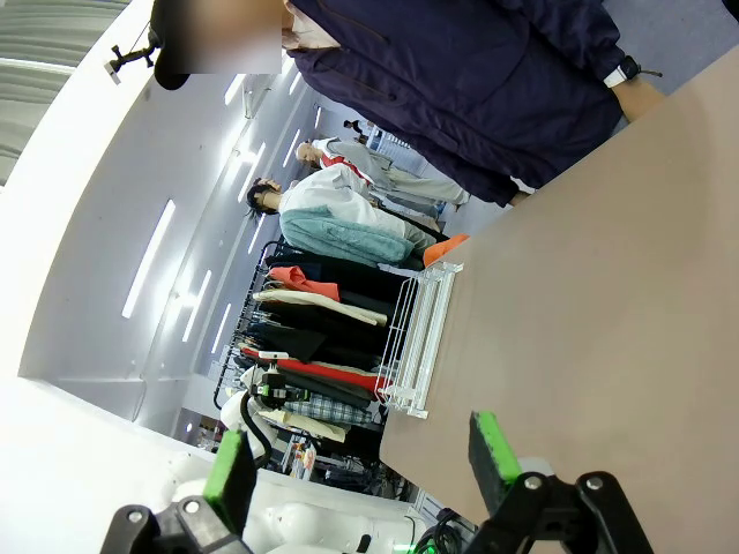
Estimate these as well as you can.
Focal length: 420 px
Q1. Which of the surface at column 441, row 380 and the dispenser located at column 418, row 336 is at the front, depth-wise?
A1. The surface at column 441, row 380 sits closer.

